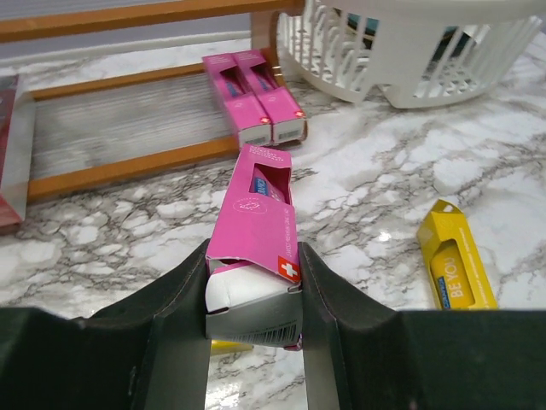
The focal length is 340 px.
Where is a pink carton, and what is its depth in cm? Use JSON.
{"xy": [252, 294], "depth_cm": 11.1}
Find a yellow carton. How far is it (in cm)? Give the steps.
Location: (459, 282)
Edge pixels: (427, 269), (477, 250)
Size in the image = sqrt((477 - 427)^2 + (269 - 250)^2) = 53 px
Physical size ≈ 4.6 cm
Distance = focal length * physical size / size in the image = 340 * 4.6 / 53 = 29.5 cm
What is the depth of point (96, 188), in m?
0.37
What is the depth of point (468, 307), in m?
0.27
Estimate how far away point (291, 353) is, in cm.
27.6
